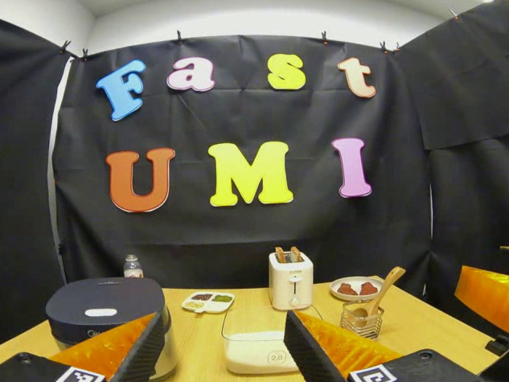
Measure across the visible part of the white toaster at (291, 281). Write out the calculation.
Real size ≈ 12.2 cm
Edges: (269, 281), (312, 281)
Size in pixels = 312 - 269 = 43 px
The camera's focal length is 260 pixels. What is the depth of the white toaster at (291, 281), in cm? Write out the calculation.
Depth = focal length · real size / size in pixels = 260 · 12.2 / 43 = 73.8 cm
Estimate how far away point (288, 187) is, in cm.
102.2
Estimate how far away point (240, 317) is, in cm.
67.1
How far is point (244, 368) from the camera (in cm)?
38.1
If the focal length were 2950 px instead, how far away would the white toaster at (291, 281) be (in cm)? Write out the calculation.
Depth = focal length · real size / size in pixels = 2950 · 12.2 / 43 = 837.0 cm
